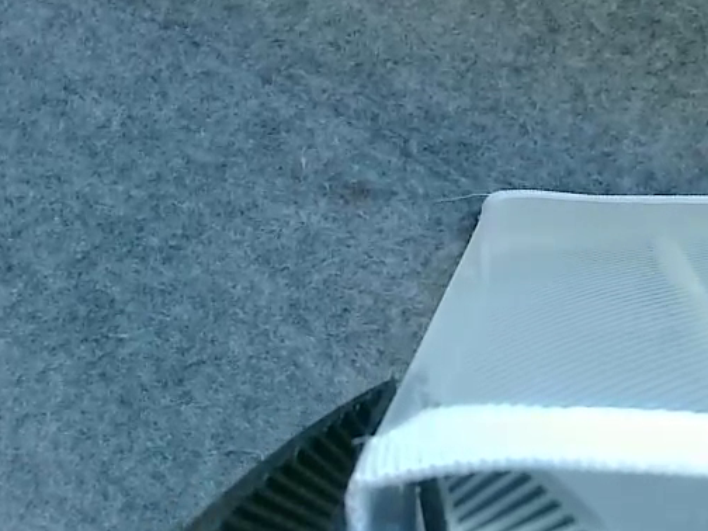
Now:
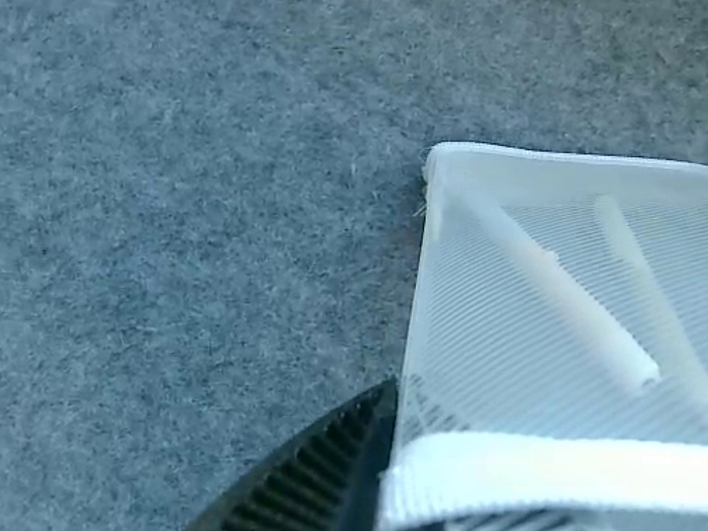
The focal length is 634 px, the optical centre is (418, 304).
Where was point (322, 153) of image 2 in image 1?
[272, 149]
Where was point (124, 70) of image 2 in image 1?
[66, 80]
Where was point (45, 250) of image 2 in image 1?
[10, 267]
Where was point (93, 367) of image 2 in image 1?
[71, 377]
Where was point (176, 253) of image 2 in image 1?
[138, 259]
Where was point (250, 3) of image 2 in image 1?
[186, 1]
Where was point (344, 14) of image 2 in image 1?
[281, 5]
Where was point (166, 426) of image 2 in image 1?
[148, 427]
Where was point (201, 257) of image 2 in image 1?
[163, 261]
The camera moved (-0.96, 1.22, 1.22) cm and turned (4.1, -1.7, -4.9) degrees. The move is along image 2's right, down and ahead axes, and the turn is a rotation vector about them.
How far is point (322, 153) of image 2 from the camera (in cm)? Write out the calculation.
Same point in image 1: (272, 149)
Lens distortion: small
Without the rotation = (272, 149) rotated by (-4.1, 1.7, 4.9) degrees = (305, 186)
Disparity in y = 186 - 153 = 33 px
Pixels from centre = 186 - 304 = -118 px
Depth = (focal length · move down - pixels from centre · move ahead) / disparity = (634 · 1.22 - (-118) · 1.22) / 33 = (773.48 - (-143.96)) / 33 = 917.44 / 33 = 27.8 cm
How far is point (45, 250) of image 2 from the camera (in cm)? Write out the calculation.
Same point in image 1: (10, 267)
Lens distortion: small
Without the rotation = (10, 267) rotated by (-4.1, 1.7, 4.9) degrees = (40, 279)
Disparity in y = 279 - 250 = 29 px
Pixels from centre = 279 - 304 = -25 px
Depth = (focal length · move down - pixels from centre · move ahead) / disparity = (634 · 1.22 - (-25) · 1.22) / 29 = (773.48 - (-30.5)) / 29 = 803.98 / 29 = 27.7 cm
